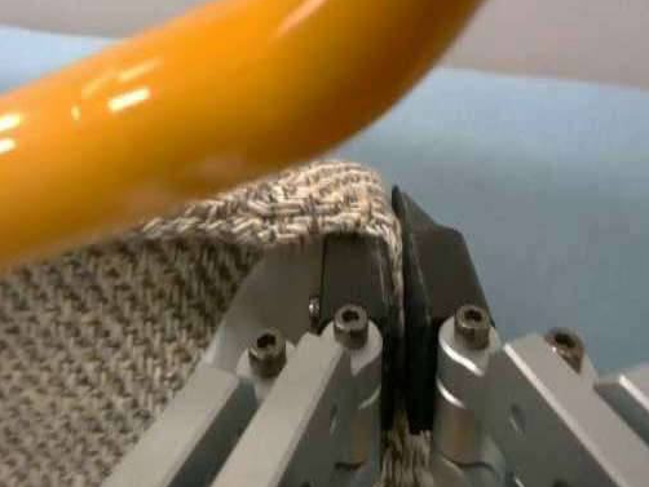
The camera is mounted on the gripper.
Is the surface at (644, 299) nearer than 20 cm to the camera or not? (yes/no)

No.

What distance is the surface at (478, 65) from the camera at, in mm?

474 mm.

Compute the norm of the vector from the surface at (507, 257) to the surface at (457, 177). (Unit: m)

0.078 m.

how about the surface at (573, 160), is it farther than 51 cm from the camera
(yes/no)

No.

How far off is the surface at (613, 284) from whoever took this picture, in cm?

37.3 cm.

